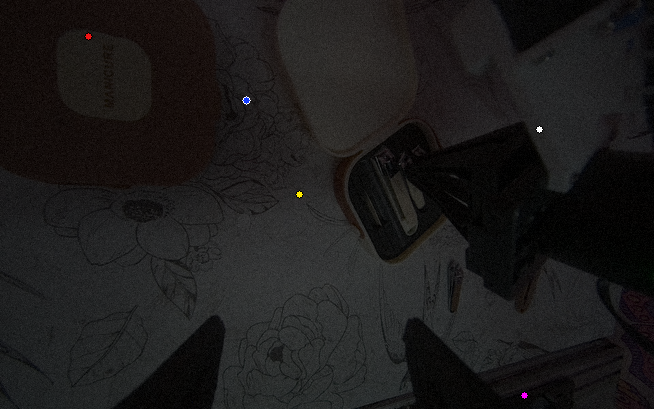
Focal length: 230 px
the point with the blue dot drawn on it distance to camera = 173 millimetres
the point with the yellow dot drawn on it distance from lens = 195 millimetres
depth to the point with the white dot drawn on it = 99 millimetres
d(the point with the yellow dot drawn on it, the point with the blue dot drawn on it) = 79 millimetres
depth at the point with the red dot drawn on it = 118 millimetres
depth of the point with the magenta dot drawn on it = 342 millimetres
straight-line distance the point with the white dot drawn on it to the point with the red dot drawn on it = 222 millimetres
